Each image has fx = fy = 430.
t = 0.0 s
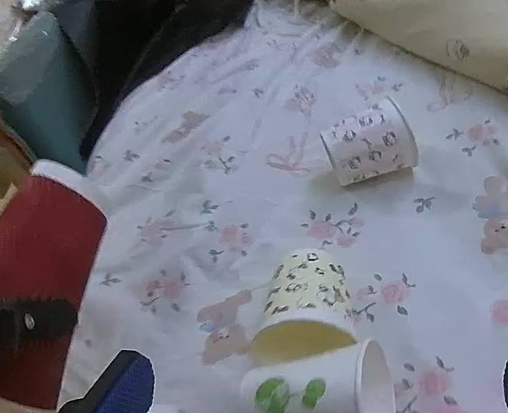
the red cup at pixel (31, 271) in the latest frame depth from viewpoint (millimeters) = 190
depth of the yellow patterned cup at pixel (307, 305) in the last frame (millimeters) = 248
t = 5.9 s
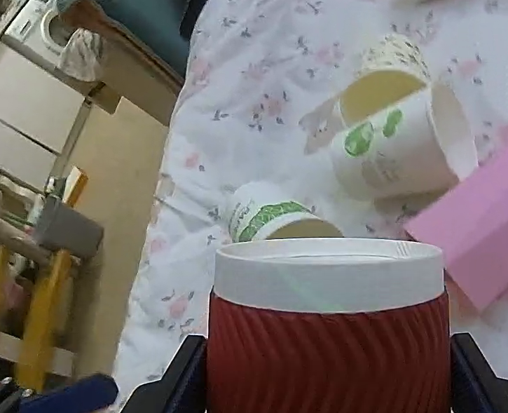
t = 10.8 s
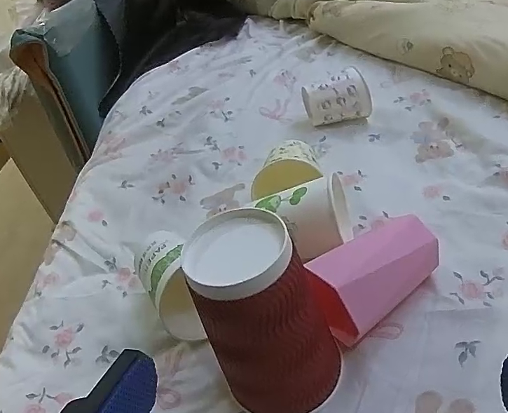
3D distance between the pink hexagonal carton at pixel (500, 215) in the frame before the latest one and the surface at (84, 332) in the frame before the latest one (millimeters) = 1529
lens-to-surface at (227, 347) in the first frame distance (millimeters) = 320
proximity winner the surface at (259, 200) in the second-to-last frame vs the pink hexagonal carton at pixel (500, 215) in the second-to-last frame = pink hexagonal carton at pixel (500, 215) in the second-to-last frame
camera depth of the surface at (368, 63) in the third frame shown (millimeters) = 629
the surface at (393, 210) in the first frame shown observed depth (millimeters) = 351
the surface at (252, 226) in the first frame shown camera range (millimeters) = 391
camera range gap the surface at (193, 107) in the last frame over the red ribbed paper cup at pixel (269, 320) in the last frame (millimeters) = 410
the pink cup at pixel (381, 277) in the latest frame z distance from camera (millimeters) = 272
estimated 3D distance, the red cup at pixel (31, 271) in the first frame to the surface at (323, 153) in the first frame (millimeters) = 303
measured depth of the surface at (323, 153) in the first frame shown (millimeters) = 420
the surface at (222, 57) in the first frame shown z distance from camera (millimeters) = 644
